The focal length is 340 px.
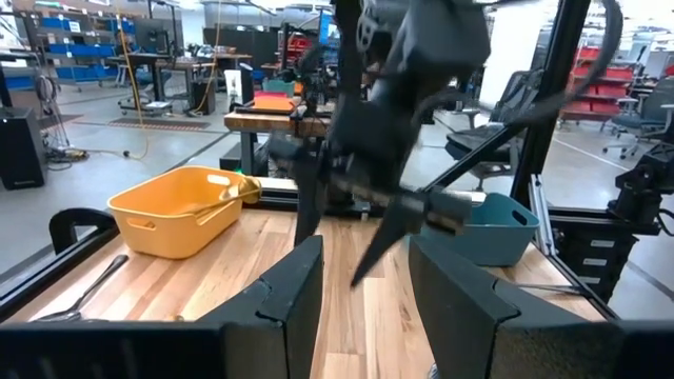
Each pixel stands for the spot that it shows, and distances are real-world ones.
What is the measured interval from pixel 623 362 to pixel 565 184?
154.78 inches

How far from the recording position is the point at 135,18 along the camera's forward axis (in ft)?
15.582

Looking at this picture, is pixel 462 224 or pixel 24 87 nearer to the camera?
pixel 462 224

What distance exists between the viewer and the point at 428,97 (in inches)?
10.38

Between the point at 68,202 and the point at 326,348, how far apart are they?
300.1 cm

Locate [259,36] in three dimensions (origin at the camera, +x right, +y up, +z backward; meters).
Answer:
(-1.127, 2.209, -4.809)

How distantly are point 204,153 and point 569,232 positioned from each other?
12.022 feet

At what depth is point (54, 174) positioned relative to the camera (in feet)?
10.037

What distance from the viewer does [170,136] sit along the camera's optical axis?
4.365m

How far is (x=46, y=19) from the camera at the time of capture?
453.4 cm

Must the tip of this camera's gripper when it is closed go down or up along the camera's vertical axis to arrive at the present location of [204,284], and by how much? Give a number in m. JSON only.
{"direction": "down", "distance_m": 0.108}

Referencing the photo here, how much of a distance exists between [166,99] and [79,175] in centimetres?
263.2

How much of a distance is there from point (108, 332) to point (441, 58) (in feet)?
0.800

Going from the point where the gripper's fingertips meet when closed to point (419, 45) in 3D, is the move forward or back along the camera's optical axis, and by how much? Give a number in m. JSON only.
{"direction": "forward", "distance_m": 0.122}

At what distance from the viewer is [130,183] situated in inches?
115.43

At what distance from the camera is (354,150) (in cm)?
25.4

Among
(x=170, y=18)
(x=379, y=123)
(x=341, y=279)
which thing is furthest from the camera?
(x=170, y=18)

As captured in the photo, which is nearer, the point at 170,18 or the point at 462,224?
the point at 462,224

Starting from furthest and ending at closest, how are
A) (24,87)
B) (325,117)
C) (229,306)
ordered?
(24,87)
(325,117)
(229,306)

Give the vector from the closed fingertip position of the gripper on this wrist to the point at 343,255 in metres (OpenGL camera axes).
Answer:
(-0.003, -0.084, -0.448)

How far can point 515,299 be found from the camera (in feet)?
0.213

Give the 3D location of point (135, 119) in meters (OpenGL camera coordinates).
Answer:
(-2.968, 1.059, -4.928)

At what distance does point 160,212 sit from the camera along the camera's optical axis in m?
0.605

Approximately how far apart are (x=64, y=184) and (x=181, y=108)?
284.6 cm

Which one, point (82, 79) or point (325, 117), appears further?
point (82, 79)

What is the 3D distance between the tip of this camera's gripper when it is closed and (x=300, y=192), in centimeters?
19.0

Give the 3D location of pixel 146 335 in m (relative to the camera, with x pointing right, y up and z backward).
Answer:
(-0.019, -0.014, -0.034)
